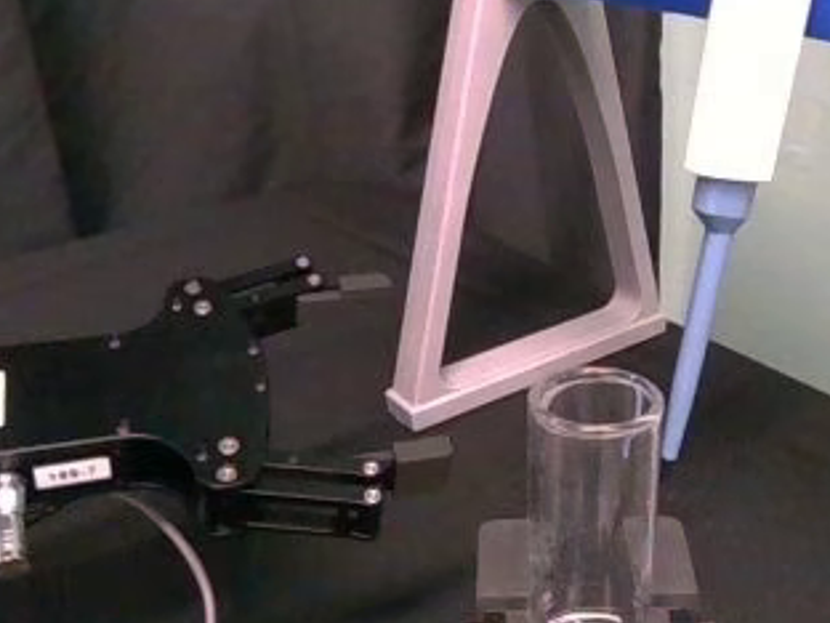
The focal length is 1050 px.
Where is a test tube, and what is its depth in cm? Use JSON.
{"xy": [589, 611], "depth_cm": 14.1}
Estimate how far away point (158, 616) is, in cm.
39.5
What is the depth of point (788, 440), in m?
0.489
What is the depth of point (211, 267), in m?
0.691
